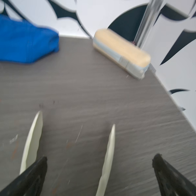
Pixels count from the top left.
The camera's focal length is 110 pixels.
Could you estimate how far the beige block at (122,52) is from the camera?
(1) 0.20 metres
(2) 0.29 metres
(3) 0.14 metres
2
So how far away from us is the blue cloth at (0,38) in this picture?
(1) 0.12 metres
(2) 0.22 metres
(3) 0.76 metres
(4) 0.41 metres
2
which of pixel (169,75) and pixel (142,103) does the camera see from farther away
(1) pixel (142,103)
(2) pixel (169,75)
2
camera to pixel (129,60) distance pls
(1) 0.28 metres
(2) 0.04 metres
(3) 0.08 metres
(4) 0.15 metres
1
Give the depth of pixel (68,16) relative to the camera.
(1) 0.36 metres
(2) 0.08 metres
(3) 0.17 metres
1
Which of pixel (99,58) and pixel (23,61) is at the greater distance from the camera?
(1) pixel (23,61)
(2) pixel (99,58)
2
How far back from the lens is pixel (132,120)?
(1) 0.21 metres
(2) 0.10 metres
1
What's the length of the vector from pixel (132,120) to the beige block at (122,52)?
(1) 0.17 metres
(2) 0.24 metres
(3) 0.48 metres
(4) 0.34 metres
1
